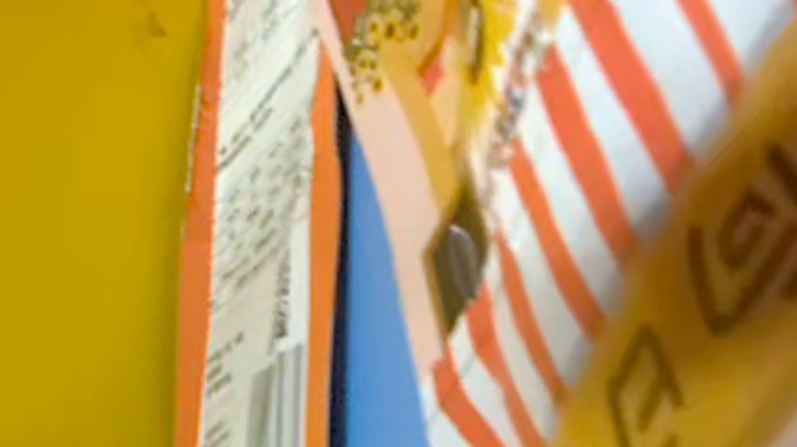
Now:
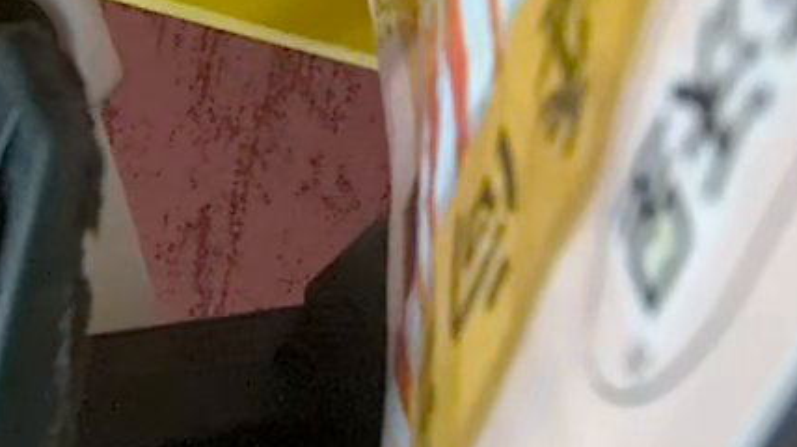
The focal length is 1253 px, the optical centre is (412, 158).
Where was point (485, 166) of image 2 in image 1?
moved
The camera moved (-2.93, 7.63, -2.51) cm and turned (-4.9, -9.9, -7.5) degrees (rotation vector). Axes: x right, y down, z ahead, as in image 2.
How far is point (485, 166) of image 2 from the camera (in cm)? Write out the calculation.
In image 1: it moved, so can't triangulate
Depth by eye ≈ 9.9 cm
